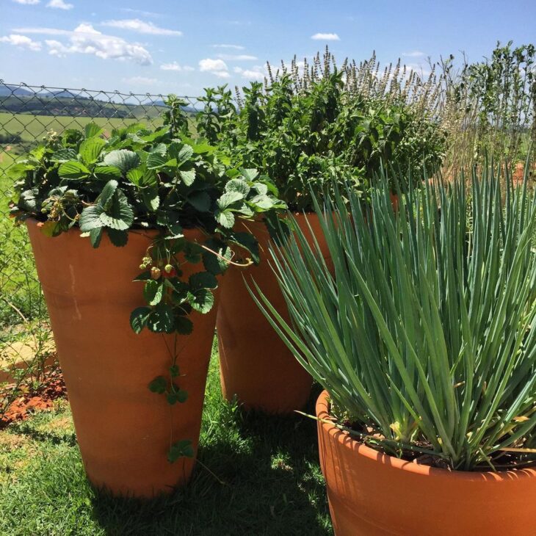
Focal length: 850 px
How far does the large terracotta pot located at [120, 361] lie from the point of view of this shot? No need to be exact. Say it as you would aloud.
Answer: One hundred sixty-six centimetres.
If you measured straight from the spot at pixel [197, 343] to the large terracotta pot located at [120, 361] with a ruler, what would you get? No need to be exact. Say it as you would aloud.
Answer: Sixteen centimetres.
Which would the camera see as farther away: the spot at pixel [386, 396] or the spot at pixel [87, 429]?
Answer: The spot at pixel [87, 429].
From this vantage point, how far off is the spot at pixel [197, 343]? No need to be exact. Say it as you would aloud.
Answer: One hundred seventy-four centimetres.
